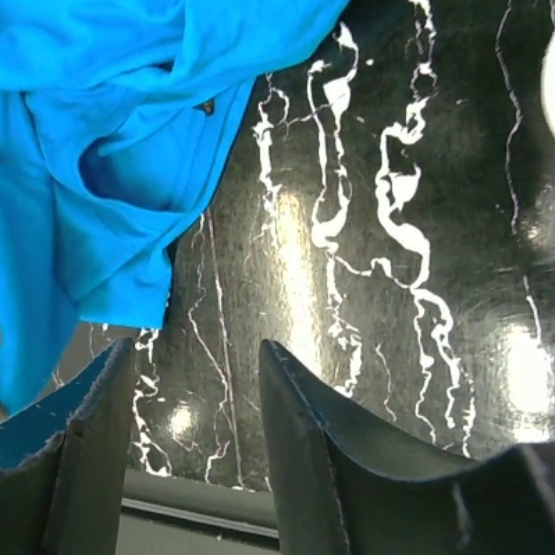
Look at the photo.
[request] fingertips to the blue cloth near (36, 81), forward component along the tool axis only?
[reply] ~25.4 cm
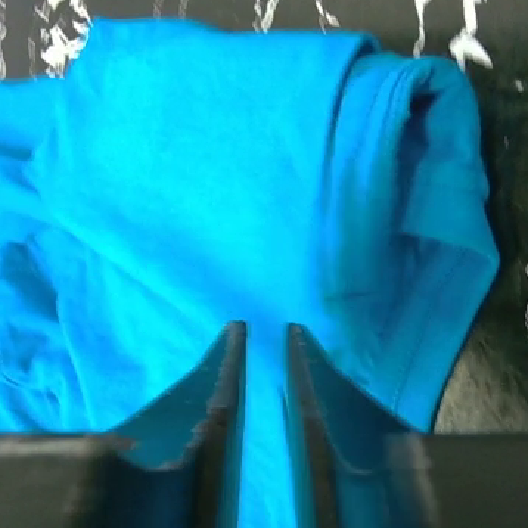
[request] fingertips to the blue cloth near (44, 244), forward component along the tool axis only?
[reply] ~11.5 cm
